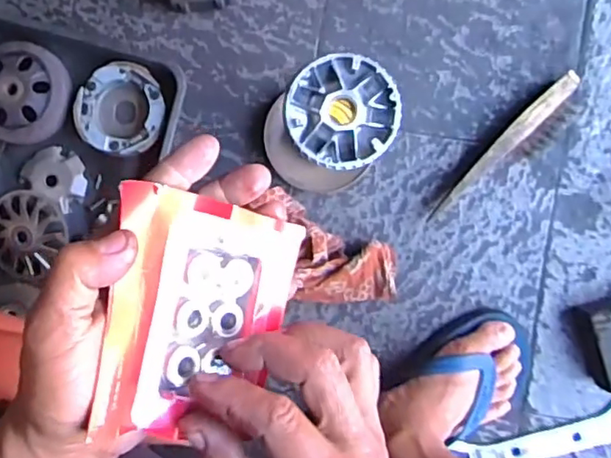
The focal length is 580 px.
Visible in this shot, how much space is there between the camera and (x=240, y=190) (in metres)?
0.309

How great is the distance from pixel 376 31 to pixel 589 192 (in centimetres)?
30.5

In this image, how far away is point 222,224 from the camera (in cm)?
29.9

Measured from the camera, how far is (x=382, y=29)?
2.241ft

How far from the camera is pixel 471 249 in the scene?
0.713 metres

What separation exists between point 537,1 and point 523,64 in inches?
2.89

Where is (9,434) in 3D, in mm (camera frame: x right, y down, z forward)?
(-137, 95, 265)

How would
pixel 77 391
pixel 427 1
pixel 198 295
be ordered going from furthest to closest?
pixel 427 1, pixel 198 295, pixel 77 391

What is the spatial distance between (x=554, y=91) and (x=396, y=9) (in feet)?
0.641

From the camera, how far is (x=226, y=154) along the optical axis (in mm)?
686

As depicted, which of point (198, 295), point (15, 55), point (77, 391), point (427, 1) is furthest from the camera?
point (427, 1)

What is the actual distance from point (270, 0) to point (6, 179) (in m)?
0.381

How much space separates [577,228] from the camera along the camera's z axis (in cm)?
72.0

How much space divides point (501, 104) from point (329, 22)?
219 mm

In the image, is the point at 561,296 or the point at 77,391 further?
the point at 561,296

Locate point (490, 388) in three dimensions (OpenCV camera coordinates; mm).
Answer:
(192, 166, 669)

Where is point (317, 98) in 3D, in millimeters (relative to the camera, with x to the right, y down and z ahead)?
(10, -114, 507)

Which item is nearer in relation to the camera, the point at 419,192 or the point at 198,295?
the point at 198,295

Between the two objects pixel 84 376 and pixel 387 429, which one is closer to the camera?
pixel 84 376

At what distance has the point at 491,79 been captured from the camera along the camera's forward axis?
69.7cm

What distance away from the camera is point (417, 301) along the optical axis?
713 millimetres

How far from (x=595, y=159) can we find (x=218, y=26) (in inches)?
18.18

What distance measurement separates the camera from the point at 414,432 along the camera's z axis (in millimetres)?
611
